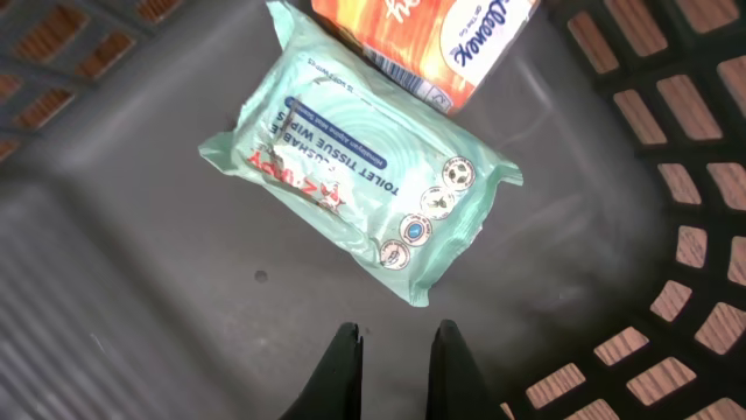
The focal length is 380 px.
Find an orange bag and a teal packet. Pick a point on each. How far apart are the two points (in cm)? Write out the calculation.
Orange bag: at (436, 41), depth ≈ 14.1 cm
Teal packet: at (379, 170), depth ≈ 15.1 cm
Gap in the image plane ≈ 5.2 cm
Depth gap = 15.1 - 14.1 = 1.0 cm
Distance = √(gap in the image plane² + depth gap²) = √(5.2² + 1.0²) = 5.3 cm
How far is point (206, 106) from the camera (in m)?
0.18
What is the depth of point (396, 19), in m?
0.14
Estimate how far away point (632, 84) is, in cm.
14.2
